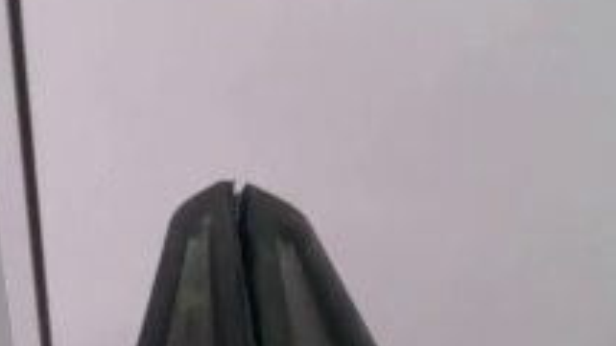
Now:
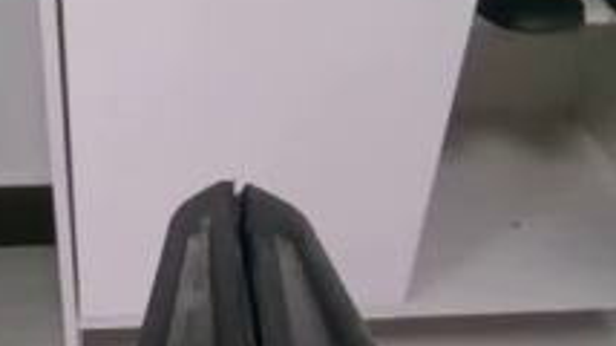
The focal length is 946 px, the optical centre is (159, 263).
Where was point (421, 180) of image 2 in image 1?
out of view
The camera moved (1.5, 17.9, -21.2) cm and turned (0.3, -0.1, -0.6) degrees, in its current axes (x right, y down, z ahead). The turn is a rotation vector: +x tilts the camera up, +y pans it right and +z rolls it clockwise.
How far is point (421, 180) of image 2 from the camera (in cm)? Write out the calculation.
In image 1: out of view, so can't triangulate
Estimated depth ≈ 65.0 cm
